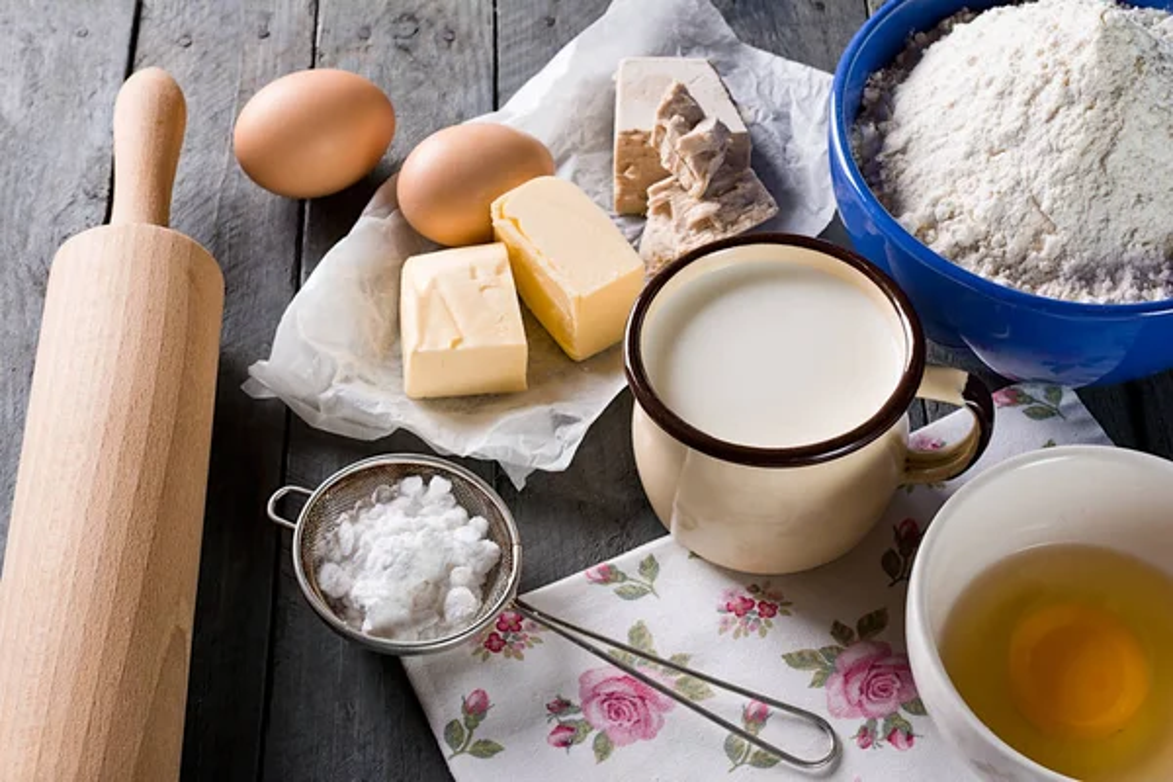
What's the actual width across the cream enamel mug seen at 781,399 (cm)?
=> 9.3 cm
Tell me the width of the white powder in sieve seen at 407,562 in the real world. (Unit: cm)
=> 5.3 cm
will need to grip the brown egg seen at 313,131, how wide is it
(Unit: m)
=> 0.042 m
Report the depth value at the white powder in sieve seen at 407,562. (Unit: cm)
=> 62.7 cm
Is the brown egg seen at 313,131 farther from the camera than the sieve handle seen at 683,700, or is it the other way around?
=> The brown egg
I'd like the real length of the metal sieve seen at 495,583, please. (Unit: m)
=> 0.187 m
